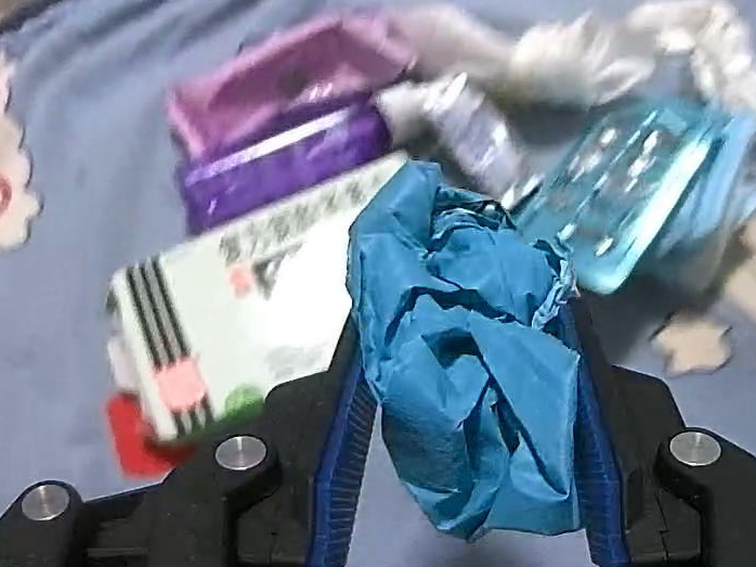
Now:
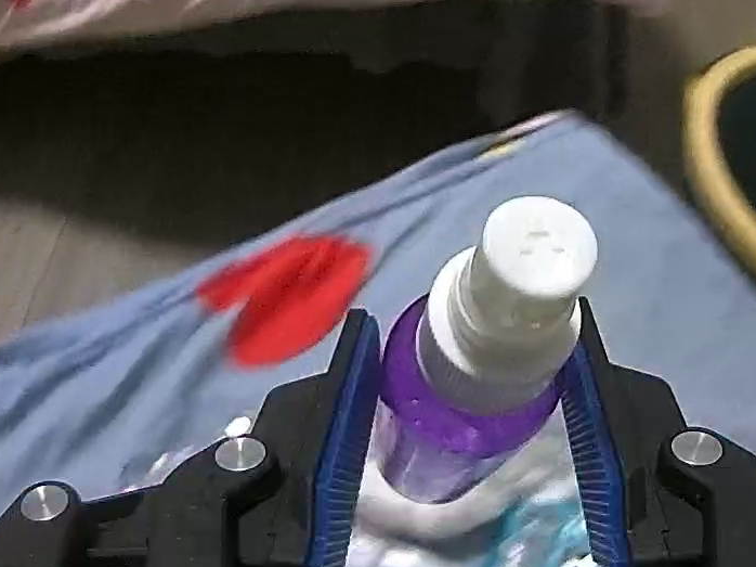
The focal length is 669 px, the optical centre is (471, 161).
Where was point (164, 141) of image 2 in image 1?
out of view
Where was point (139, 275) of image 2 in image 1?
hidden
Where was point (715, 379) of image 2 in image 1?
out of view
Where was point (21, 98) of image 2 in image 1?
out of view
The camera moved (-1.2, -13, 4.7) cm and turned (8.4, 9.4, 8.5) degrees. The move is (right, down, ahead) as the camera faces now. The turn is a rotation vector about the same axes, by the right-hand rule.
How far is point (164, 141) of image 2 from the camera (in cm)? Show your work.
Match in image 1: out of view, so can't triangulate
Depth ≈ 71.5 cm
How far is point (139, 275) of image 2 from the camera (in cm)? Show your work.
Match in image 1: hidden, so can't triangulate
Depth ≈ 59.2 cm
